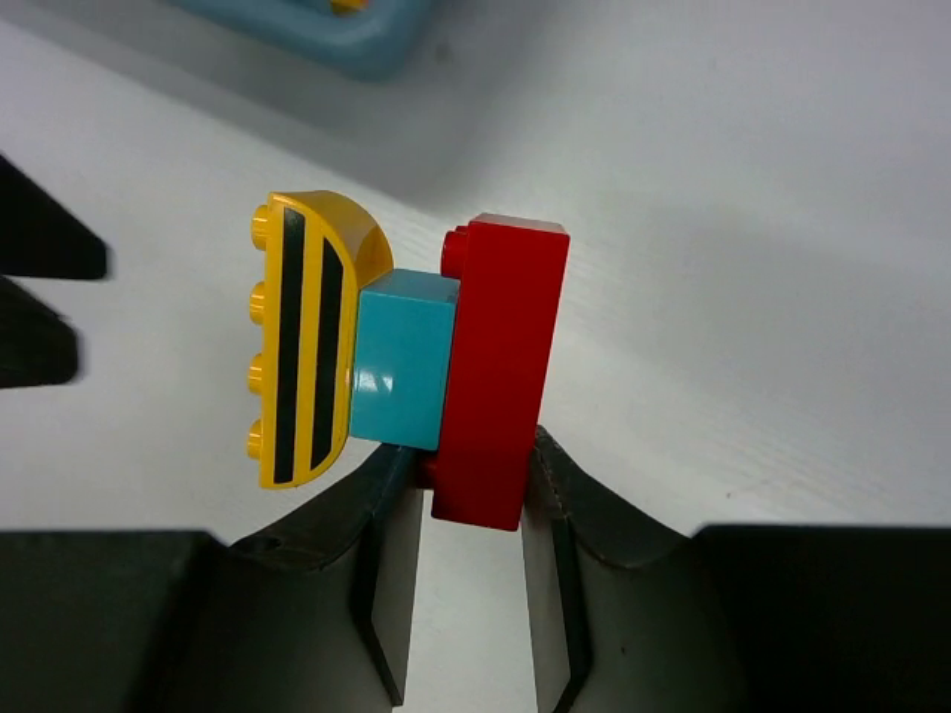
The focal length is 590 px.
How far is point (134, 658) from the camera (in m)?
0.031
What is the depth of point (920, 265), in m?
0.255
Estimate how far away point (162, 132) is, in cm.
34.3
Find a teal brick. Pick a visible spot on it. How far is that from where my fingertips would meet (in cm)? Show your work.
Where the fingertips would meet: pixel (470, 436), depth ≈ 14.9 cm
Teal brick: pixel (407, 308), depth ≈ 11.4 cm
Forward = object depth - fingertip depth = 11.4 - 14.9 = -3.5 cm
Right of the fingertips ≈ -1.2 cm
Down from the fingertips ≈ -3.0 cm
Distance = √(forward² + right² + down²) = √((-3.5)² + (-1.2)² + (-3.0)²) = 4.8 cm
